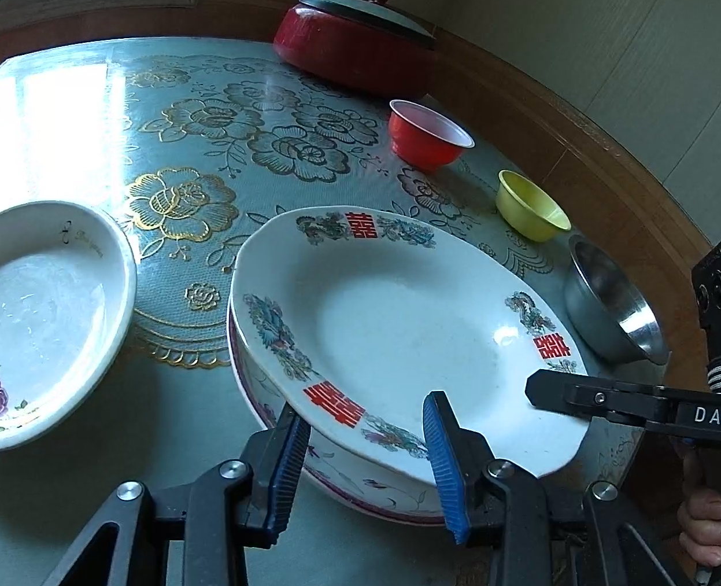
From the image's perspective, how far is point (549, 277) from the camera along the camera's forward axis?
376 millimetres

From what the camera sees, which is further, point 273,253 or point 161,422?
point 273,253

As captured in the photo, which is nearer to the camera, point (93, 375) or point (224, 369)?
point (93, 375)

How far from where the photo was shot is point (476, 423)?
16.7 centimetres

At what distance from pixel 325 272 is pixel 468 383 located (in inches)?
4.04

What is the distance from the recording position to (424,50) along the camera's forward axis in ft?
1.736

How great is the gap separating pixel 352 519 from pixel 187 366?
111 mm

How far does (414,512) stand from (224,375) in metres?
0.113

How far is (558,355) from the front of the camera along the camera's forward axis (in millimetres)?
189

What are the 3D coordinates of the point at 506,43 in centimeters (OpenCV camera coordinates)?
(61.5, -107.9, 115.0)

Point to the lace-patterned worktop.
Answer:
[80,112]

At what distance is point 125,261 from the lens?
0.150 metres

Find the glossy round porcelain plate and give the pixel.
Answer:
(404, 320)

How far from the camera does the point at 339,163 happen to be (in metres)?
0.354

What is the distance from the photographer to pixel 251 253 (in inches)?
6.38

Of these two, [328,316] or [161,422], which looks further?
[328,316]

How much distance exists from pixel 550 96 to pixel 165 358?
4.866 ft

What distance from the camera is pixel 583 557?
0.162ft

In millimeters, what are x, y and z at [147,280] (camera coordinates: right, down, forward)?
(-127, -8, 184)
